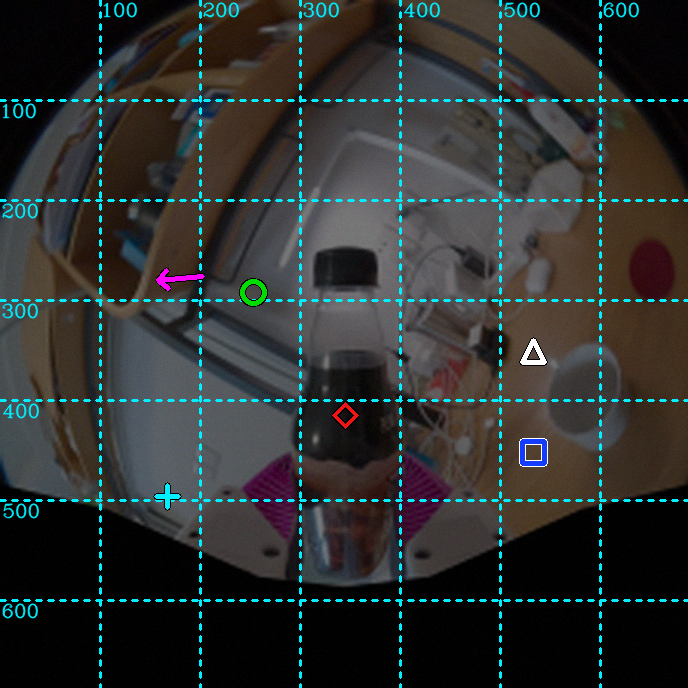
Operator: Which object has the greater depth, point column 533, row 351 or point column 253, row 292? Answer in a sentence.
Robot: As for point column 533, row 351 and point column 253, row 292, the farther away is point column 253, row 292.
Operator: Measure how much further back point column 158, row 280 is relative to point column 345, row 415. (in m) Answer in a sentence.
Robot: Point column 158, row 280 is farther from the camera than point column 345, row 415 by 0.224 metres.
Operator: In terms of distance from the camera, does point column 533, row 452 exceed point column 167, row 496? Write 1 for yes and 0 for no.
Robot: 0
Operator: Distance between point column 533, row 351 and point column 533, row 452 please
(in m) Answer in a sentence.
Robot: The direct distance between point column 533, row 351 and point column 533, row 452 works out to 0.145 metres.
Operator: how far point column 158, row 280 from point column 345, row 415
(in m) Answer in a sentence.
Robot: Going straight from point column 158, row 280 to point column 345, row 415 covers 0.379 metres.
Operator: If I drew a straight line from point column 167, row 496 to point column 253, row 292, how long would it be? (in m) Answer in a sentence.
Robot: Point column 253, row 292 lies at a distance from point column 167, row 496 of about 1.196 metres.
